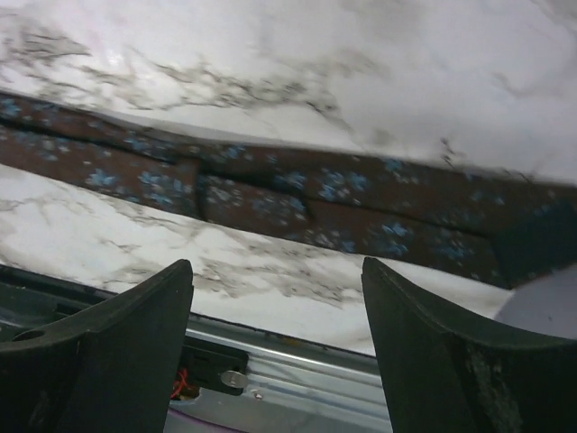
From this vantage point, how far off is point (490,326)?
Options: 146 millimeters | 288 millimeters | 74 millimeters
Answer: 74 millimeters
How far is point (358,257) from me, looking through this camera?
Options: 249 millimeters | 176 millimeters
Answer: 249 millimeters
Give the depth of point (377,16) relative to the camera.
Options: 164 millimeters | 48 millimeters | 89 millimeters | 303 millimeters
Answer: 164 millimeters
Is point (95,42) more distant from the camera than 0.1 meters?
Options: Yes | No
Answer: Yes
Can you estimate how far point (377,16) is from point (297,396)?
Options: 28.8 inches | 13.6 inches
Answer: 13.6 inches
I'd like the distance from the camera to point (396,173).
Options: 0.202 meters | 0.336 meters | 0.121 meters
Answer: 0.202 meters
